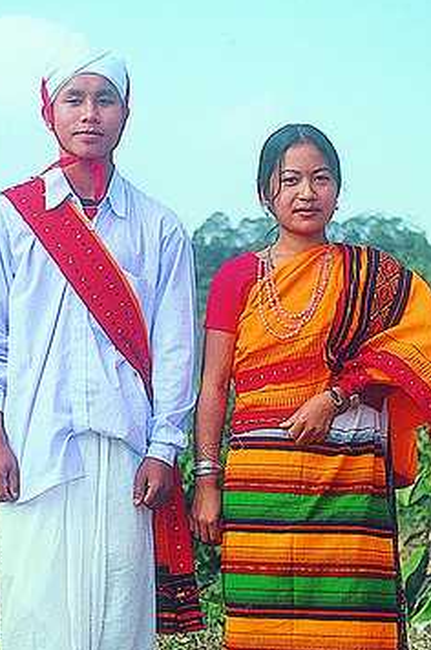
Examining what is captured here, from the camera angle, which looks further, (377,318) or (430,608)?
(430,608)

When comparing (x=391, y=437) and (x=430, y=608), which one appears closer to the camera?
(x=391, y=437)

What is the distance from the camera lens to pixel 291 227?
4.03m

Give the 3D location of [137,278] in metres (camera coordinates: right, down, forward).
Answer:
(-0.20, -0.12, 4.12)

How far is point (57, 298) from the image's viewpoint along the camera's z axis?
404cm

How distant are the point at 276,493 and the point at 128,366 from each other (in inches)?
19.9

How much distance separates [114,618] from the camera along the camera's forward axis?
3973 mm

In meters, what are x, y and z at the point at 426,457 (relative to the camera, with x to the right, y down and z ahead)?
(1.03, 0.64, 7.68)

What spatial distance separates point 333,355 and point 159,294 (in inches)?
20.1

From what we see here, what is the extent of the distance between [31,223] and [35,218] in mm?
21

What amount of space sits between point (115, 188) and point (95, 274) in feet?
0.93

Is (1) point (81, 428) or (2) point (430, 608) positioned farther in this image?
(2) point (430, 608)

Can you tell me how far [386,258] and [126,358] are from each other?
0.71m

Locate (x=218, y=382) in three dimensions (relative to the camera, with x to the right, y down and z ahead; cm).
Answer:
(1, 15, 405)

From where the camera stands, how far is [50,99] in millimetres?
4157

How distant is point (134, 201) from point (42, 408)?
62cm

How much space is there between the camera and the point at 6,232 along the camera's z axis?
4099 millimetres

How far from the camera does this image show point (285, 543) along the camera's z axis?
3950mm

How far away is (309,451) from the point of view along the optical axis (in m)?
3.96

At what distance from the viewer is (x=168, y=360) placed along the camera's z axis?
412cm

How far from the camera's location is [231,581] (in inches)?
158
